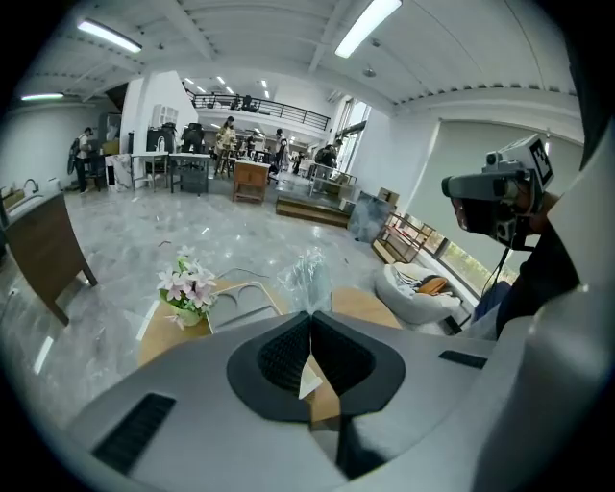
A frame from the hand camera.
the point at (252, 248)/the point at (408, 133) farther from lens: The point at (408, 133).
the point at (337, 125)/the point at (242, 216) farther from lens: The point at (337, 125).
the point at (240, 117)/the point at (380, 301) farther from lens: The point at (240, 117).
